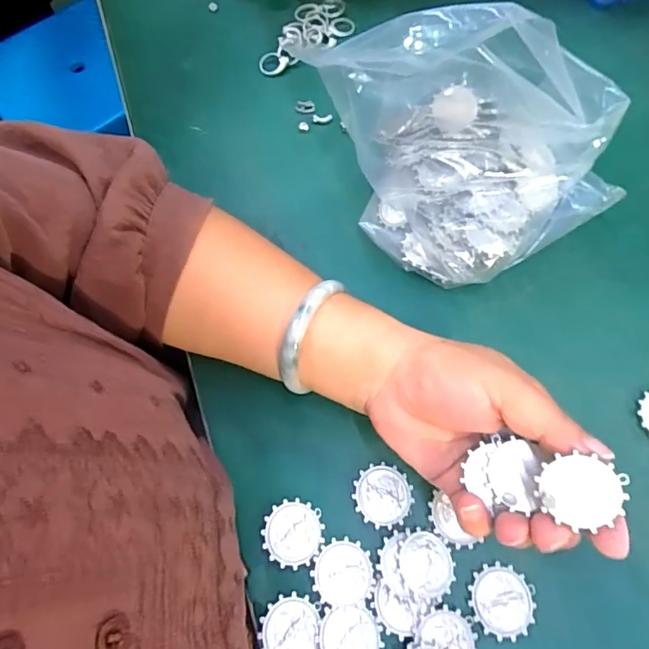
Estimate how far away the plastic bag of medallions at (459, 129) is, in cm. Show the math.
Edges: (331, 101), (630, 101)
Physical size ≈ 18.9 cm
Apparent size = 630 - 331 = 299 px
Focal length ≈ 500 px
Distance from the camera = focal length * physical size / apparent size = 500 * 18.9 / 299 = 31.6 cm
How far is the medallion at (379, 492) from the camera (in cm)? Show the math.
Edges: (382, 463), (382, 528)
Physical size ≈ 3.7 cm
Apparent size = 528 - 463 = 65 px
Distance from the camera = focal length * physical size / apparent size = 500 * 3.7 / 65 = 28.5 cm
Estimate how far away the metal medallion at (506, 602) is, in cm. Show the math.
Edges: (501, 565), (501, 641)
Physical size ≈ 4.1 cm
Apparent size = 641 - 565 = 76 px
Distance from the camera = focal length * physical size / apparent size = 500 * 4.1 / 76 = 27.0 cm
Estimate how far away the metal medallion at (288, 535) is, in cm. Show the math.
Edges: (295, 499), (296, 570)
Physical size ≈ 4.0 cm
Apparent size = sqrt((296 - 295)^2 + (570 - 499)^2) = 71 px
Distance from the camera = focal length * physical size / apparent size = 500 * 4.0 / 71 = 28.2 cm
